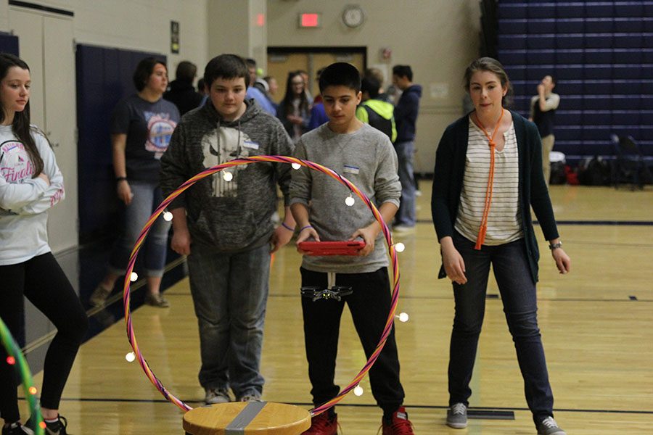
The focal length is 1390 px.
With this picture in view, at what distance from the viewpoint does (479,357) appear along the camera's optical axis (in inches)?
329

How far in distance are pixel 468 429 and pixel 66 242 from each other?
8.24 metres

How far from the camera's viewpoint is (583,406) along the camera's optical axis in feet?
22.8

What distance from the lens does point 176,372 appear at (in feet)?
25.8

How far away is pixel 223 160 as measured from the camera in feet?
20.5

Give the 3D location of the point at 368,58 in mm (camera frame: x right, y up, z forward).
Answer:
(832, 3178, 27716)

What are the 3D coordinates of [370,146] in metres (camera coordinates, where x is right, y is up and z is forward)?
(0.19, 0.30, 5.88)

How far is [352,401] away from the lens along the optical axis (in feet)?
23.4

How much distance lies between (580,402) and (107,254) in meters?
7.60

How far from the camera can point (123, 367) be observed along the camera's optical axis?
314 inches

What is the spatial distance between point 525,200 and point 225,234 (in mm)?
1355

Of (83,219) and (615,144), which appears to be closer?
(83,219)

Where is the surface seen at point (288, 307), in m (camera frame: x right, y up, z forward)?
(-0.29, -0.67, 10.42)

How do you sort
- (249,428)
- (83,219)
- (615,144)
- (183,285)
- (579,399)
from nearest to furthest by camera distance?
(249,428), (579,399), (183,285), (83,219), (615,144)

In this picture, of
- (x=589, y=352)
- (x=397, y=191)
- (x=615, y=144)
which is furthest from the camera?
(x=615, y=144)

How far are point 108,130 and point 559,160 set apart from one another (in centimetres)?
1226

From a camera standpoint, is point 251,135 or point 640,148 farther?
point 640,148

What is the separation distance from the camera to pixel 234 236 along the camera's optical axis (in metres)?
6.30

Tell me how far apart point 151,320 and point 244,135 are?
144 inches

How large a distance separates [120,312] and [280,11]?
18491 millimetres

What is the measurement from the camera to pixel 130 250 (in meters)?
10.0

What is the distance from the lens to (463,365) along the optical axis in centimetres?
638

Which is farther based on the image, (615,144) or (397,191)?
(615,144)
